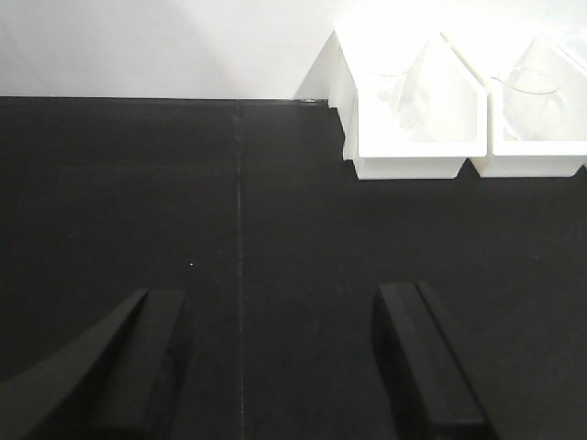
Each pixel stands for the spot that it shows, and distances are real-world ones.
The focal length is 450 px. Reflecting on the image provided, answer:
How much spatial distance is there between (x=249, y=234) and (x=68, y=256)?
0.186m

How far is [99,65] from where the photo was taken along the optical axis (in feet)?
2.174

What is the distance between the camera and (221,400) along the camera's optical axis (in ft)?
1.184

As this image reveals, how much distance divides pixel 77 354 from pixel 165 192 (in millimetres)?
472

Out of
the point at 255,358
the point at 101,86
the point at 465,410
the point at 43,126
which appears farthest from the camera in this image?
the point at 101,86

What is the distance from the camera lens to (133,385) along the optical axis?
7.9 centimetres

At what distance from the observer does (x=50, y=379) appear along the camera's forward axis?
7.5 cm

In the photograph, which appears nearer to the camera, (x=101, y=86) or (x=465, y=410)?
(x=465, y=410)

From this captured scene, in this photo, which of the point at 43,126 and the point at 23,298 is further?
the point at 43,126

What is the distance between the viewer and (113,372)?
83mm

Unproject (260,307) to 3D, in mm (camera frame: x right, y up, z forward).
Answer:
(-22, -102, 427)

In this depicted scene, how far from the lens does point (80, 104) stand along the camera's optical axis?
67.9cm

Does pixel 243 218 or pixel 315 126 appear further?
pixel 315 126

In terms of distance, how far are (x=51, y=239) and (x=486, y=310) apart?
0.444 m

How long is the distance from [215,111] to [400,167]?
29.2 cm

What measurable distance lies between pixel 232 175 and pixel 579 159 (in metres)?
0.439

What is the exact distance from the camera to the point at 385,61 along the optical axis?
0.666 m

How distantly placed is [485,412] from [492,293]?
424 mm

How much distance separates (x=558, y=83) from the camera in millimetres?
618

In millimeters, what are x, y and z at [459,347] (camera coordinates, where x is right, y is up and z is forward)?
(34, -29, 88)

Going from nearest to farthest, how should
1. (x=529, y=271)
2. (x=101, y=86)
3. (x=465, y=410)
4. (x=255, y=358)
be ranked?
(x=465, y=410) < (x=255, y=358) < (x=529, y=271) < (x=101, y=86)

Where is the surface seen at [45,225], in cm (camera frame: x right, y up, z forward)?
(-25.6, -2.8, 49.0)

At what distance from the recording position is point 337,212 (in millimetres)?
530
